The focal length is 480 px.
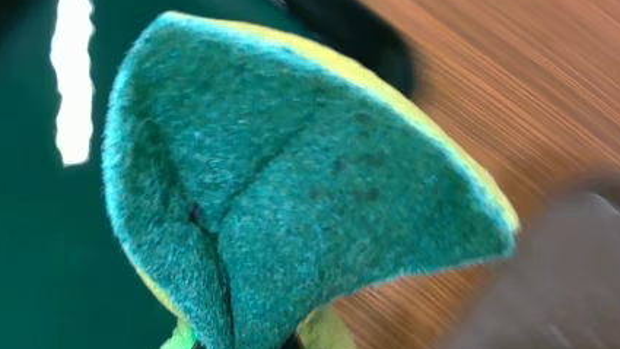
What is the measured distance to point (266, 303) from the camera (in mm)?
80

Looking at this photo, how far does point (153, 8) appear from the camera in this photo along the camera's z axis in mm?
229

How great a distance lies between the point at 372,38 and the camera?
0.717 ft

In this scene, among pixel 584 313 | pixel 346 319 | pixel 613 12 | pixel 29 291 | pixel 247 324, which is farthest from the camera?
pixel 613 12

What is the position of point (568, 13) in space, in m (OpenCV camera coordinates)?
(0.146, -0.091, 0.289)

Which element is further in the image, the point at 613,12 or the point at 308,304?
the point at 613,12

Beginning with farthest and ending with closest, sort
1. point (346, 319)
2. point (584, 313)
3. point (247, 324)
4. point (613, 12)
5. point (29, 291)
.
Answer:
point (613, 12) → point (584, 313) → point (346, 319) → point (29, 291) → point (247, 324)

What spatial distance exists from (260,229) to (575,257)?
238 millimetres

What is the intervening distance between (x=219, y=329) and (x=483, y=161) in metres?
0.217

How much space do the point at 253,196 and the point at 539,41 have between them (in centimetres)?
25.5

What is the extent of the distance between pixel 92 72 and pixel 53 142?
39 millimetres

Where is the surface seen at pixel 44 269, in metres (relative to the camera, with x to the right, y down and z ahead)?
(-0.121, 0.043, 0.202)

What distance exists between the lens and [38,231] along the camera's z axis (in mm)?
204

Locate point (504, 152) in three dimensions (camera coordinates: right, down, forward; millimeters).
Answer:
(102, -12, 267)

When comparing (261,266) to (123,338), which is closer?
(261,266)

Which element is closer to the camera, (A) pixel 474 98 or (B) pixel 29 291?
(B) pixel 29 291

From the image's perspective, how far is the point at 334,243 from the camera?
0.081 meters

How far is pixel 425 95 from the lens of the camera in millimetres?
260

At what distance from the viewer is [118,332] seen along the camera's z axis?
0.678 ft

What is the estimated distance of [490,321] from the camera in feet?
0.820

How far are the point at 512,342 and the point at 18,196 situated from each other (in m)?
0.252

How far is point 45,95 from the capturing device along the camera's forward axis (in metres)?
0.212

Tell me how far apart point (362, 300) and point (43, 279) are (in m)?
0.152
